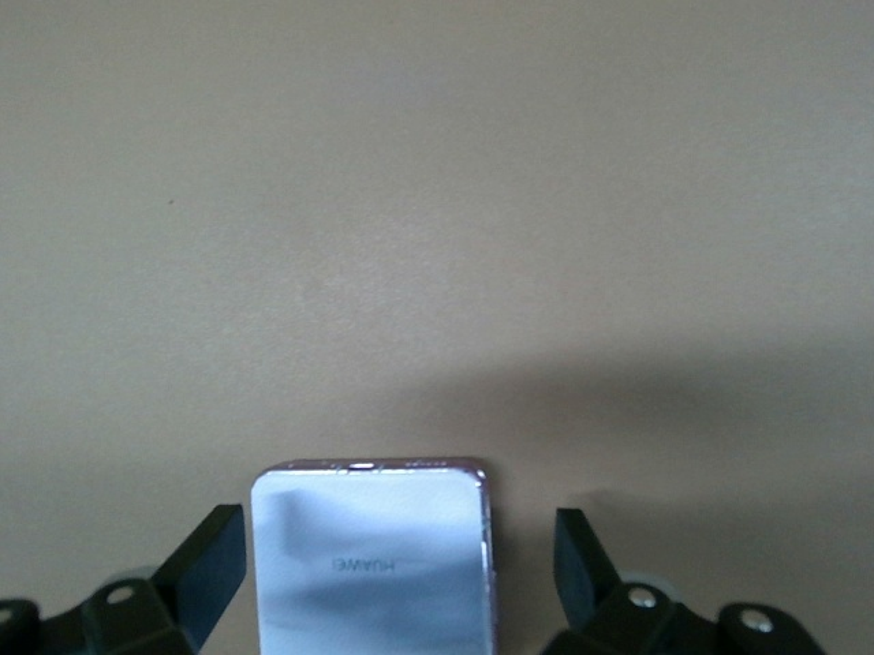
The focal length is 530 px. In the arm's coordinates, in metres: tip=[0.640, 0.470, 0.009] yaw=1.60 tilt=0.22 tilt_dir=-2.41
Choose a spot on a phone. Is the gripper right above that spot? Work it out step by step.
Phone: pixel (372, 560)
Spot straight below the gripper: (406, 521)
Error right in the picture ≈ -0.010 m
Error up in the picture ≈ -0.012 m
Picture right, in the arm's axes = (cos(yaw), sin(yaw)) = (cos(1.60), sin(1.60)) = (-0.029, 1.000)
Picture up, in the arm's axes = (-sin(yaw), cos(yaw)) = (-1.000, -0.029)
Move = error right · picture right + error up · picture up = -0.010 · (-0.029, 1.000) + (-0.012) · (-1.000, -0.029) = (0.012, -0.010) m
Goal = tip + move = (0.640, 0.470) + (0.012, -0.010) = (0.652, 0.460) m
Length of the move = √(0.012² + (-0.010)²) = 0.016 m
Lined up (within 0.02 m)? 0.016 < 0.02, so yes
